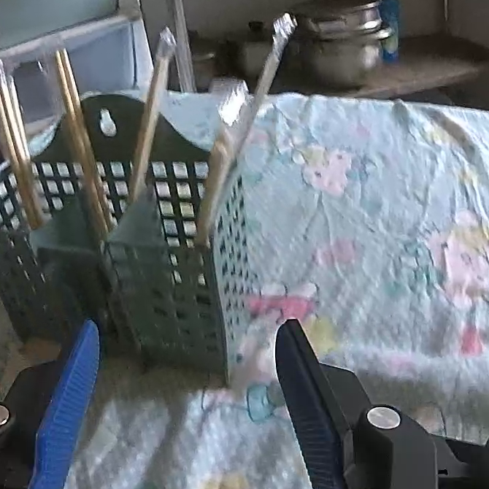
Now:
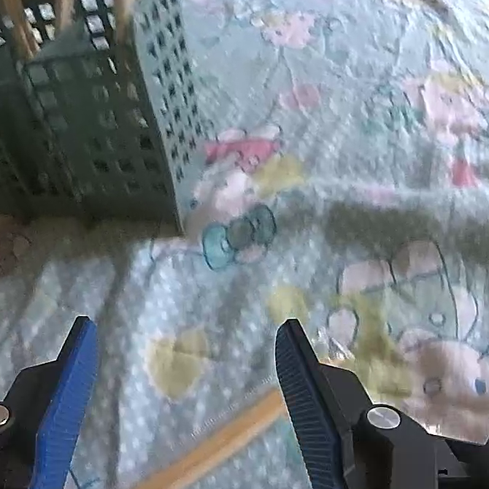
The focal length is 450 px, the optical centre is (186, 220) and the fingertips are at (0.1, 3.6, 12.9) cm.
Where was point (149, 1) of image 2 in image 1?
[225, 202]
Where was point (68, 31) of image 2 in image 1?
[140, 201]
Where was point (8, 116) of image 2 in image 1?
[82, 274]
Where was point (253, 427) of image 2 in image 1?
out of view
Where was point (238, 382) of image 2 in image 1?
out of view
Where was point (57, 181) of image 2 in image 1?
[116, 318]
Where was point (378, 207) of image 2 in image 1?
[396, 377]
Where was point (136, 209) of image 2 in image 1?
[190, 362]
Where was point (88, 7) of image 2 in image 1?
[158, 173]
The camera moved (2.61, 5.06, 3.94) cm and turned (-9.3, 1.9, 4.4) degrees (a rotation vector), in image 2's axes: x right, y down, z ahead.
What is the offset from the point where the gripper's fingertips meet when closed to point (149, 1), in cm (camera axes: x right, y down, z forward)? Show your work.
Match in image 1: (225, 202)
Lens distortion: too large to triangulate
Depth ≈ 18.1 cm
Right of the camera ≈ -1.6 cm
Down from the camera ≈ -9.6 cm
Offset = (right, down, depth) - fingertips = (-1.6, -9.6, 18.1) - (0.1, 3.6, 12.9) = (-1.7, -13.2, 5.2) cm
If I closed now, would that point be between the fingertips? no
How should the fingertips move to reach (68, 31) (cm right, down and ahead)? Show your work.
Match in image 1: (140, 201)
Lens distortion: too large to triangulate
Depth ≈ 22.7 cm
Right of the camera ≈ -6.5 cm
Down from the camera ≈ -10.4 cm
Offset = (right, down, depth) - fingertips = (-6.5, -10.4, 22.7) - (0.1, 3.6, 12.9) = (-6.6, -14.0, 9.8) cm
If I closed now, would that point be between the fingertips? no
